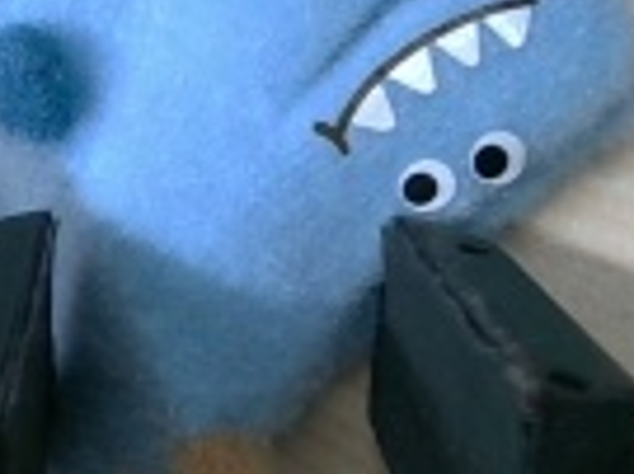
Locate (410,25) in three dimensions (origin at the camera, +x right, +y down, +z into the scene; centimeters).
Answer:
(1.0, -2.3, 11.4)

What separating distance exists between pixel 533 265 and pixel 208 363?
36 millimetres

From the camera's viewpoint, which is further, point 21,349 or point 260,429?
point 260,429

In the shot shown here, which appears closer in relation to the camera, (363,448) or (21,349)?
(21,349)

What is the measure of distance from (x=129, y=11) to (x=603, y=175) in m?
0.056

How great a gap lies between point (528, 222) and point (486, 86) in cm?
1.6

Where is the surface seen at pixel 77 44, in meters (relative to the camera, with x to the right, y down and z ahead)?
(-0.029, -0.023, 0.120)

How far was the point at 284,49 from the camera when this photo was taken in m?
0.116

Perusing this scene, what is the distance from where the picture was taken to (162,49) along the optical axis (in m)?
0.119

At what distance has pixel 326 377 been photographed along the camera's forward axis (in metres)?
0.114

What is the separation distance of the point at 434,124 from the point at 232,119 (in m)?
0.022

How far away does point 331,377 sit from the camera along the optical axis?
0.115 meters

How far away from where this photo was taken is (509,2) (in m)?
0.113

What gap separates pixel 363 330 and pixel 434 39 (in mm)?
32

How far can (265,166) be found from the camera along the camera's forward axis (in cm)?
11.4

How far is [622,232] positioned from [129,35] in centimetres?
5.9

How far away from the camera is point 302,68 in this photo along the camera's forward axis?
116 mm

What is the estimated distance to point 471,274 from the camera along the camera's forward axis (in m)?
0.084

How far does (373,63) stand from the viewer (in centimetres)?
11.4

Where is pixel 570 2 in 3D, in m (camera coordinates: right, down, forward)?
(0.025, -0.024, 0.111)
